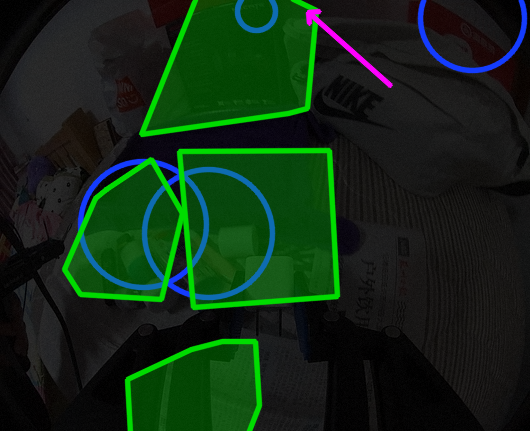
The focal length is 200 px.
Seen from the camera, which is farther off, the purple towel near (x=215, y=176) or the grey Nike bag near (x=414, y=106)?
the purple towel
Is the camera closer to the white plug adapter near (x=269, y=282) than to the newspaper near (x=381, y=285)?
yes
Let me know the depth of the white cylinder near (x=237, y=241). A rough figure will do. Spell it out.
seventeen centimetres
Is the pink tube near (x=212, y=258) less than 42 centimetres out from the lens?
yes
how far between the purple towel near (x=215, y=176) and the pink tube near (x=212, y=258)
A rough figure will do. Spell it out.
twelve centimetres
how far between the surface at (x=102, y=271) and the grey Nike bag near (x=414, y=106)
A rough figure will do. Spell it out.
forty centimetres
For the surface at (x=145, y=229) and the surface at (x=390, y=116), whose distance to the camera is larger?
the surface at (x=145, y=229)
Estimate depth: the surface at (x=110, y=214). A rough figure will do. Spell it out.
twenty-one centimetres
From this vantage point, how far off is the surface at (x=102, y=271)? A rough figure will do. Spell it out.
nineteen centimetres
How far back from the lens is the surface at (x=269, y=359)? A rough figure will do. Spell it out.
fourteen centimetres
